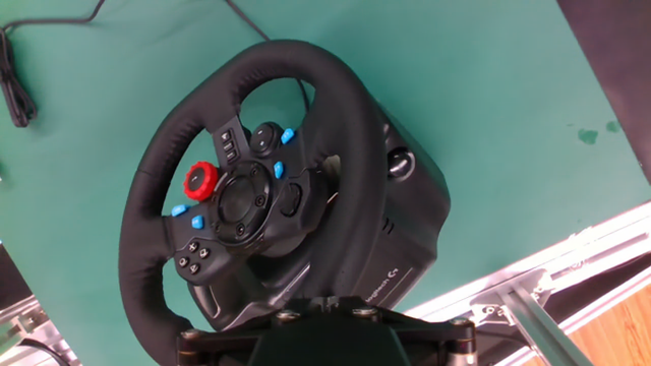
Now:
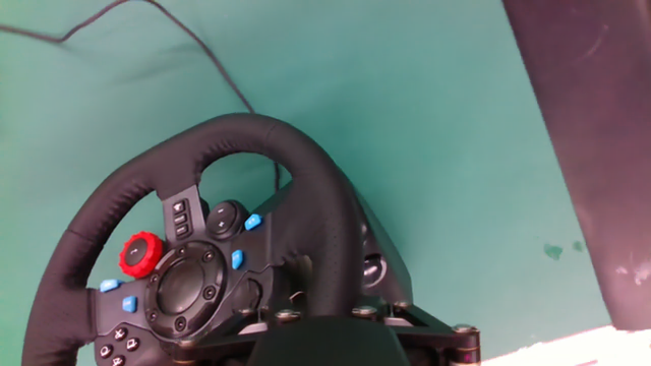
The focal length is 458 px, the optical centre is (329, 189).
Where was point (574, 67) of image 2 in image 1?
out of view
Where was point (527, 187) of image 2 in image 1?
[553, 77]
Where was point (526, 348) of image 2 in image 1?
[575, 235]
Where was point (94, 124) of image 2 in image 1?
[134, 93]
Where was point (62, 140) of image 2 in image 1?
[109, 113]
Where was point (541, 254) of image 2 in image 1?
[575, 141]
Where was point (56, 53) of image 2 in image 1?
[86, 32]
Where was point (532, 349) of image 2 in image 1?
[581, 235]
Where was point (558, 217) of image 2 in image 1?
[589, 101]
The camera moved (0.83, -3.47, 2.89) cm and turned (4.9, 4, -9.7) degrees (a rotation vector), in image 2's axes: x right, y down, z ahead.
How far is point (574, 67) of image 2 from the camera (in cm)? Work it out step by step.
Match in image 1: out of view, so can't triangulate
Estimated depth: about 44.5 cm
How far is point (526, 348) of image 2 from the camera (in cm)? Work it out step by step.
Match in image 1: (575, 235)
Lens distortion: small
Without the rotation = (575, 235) rotated by (-4.9, -4, 9.7) degrees = (525, 310)
Shift in y = 310 - 348 = -38 px
Pixels from centre = 310 - 189 = 121 px
Depth = (focal length * move down - pixels from centre * move ahead) / shift = (458 * (-3.47) - 121 * 2.89) / (-38) = (-1589.26 - 349.69) / (-38) = -1938.95 / (-38) = 51.0 cm
